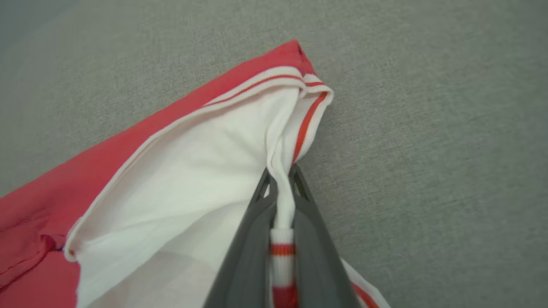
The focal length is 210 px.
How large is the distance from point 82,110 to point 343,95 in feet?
0.719

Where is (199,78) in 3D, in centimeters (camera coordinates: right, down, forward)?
(-5.7, -5.7, 16.3)

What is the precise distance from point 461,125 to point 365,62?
70mm

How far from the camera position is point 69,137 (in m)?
0.175

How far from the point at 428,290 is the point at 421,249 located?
21 mm

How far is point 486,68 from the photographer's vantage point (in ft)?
0.417

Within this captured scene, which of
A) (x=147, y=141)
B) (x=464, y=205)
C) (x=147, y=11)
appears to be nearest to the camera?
(x=464, y=205)

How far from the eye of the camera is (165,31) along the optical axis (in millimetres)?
186

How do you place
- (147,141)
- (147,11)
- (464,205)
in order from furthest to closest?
(147,11), (147,141), (464,205)

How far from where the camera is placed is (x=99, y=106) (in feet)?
0.580

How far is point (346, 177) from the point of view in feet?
0.411

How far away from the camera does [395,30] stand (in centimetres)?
14.4

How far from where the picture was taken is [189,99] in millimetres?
157

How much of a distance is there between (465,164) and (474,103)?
0.039 m

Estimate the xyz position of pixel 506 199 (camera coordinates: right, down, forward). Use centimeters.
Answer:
(12.9, 2.5, 10.9)

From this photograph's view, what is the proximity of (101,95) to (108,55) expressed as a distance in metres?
0.044

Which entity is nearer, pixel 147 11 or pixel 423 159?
pixel 423 159

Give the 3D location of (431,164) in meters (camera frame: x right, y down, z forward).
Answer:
(0.091, 0.006, 0.119)

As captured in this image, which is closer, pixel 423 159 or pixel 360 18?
pixel 423 159

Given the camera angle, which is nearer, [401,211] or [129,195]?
[401,211]

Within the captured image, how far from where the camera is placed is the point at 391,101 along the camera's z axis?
0.433 feet

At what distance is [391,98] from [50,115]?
11.51 inches

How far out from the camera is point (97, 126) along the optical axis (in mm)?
171
